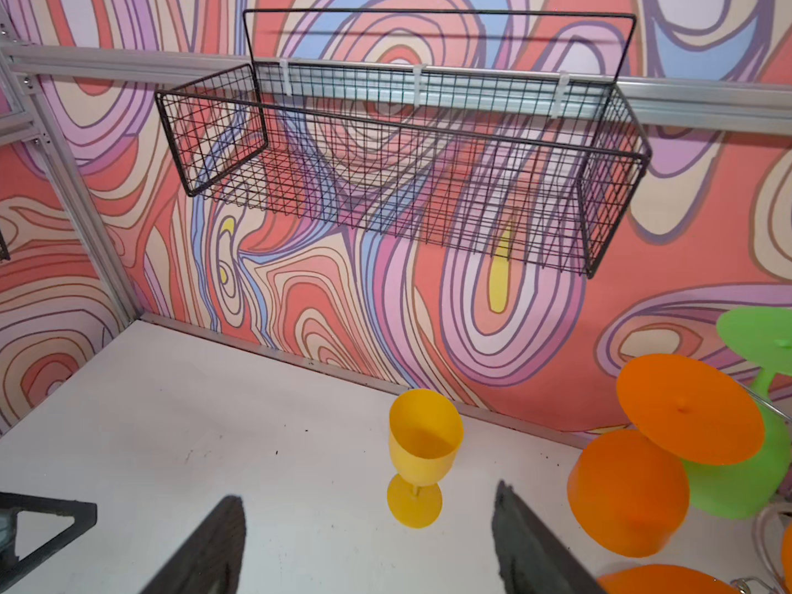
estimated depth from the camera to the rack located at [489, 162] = 43.5 cm
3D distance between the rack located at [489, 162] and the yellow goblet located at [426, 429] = 30.7 cm
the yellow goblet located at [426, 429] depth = 44.8 cm
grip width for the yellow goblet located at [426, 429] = 6.7 cm
